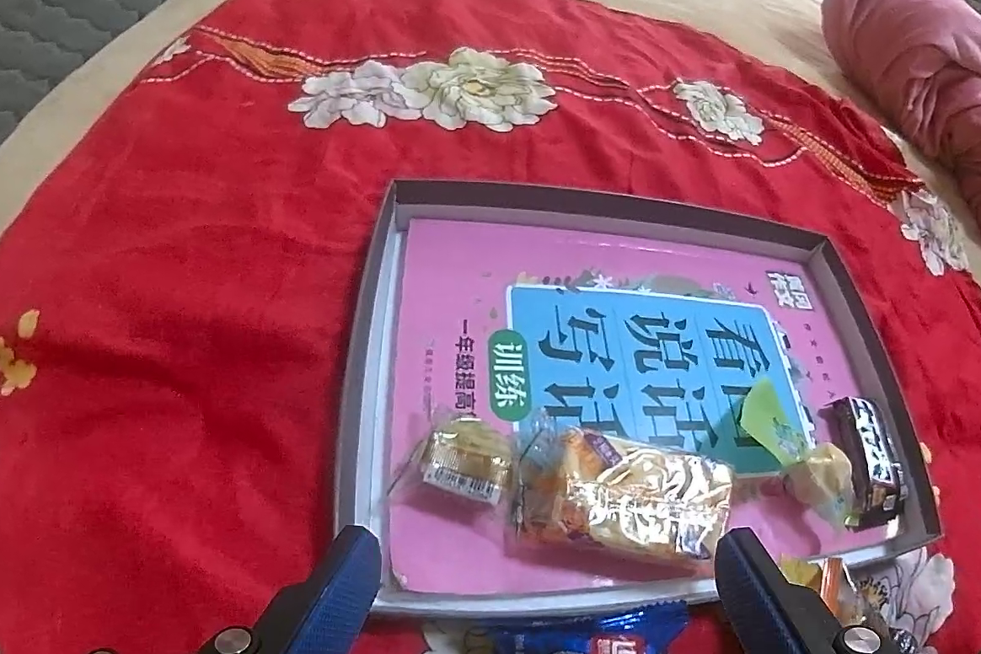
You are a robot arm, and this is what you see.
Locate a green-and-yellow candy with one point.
(802, 463)

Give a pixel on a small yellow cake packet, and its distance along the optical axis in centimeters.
(460, 463), 20 centimetres

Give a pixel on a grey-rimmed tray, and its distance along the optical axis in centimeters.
(367, 356), 23 centimetres

